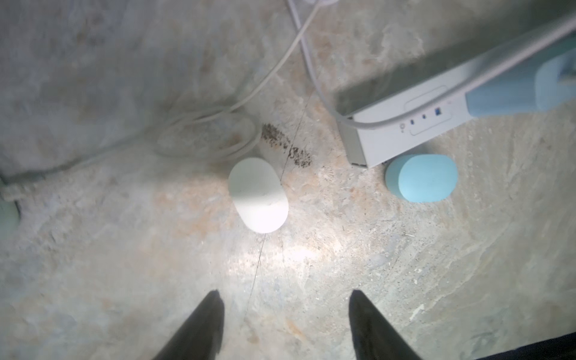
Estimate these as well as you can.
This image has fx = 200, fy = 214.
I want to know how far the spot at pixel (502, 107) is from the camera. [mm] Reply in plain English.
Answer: Looks like 144 millimetres.
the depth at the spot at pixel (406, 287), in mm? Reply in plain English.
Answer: Depth: 223 millimetres.
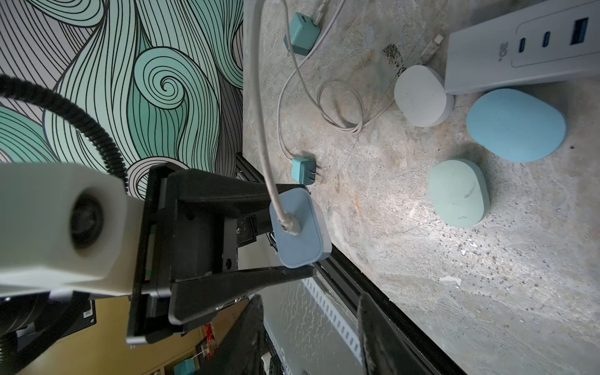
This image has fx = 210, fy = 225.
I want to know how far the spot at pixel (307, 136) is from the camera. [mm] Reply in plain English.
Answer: Looks like 396 millimetres.
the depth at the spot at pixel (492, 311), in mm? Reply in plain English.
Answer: Depth: 203 millimetres.
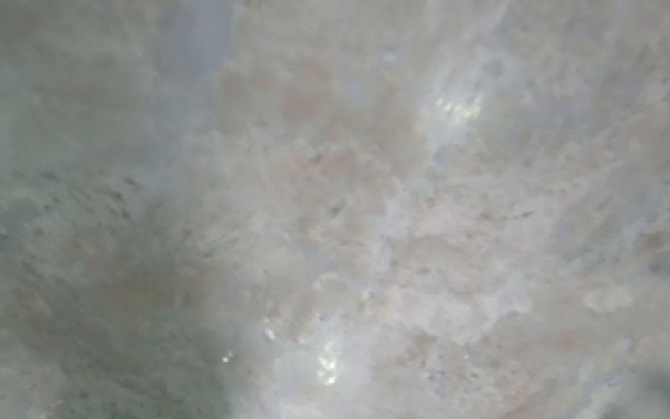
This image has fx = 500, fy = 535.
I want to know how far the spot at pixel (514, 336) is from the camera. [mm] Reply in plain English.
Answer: Looks like 138 millimetres.
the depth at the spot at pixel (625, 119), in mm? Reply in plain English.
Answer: Depth: 134 millimetres.
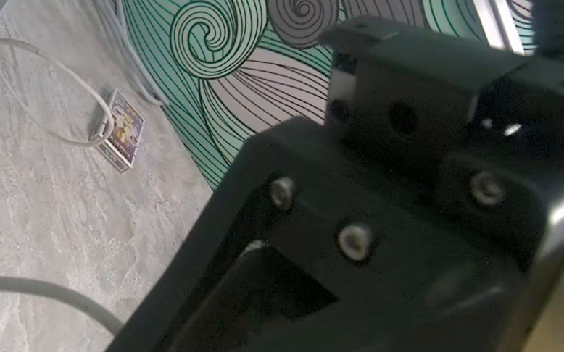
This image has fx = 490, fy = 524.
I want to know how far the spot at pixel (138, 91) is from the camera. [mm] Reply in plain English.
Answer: Looks like 672 millimetres.
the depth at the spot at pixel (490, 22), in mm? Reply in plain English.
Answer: Depth: 680 millimetres.
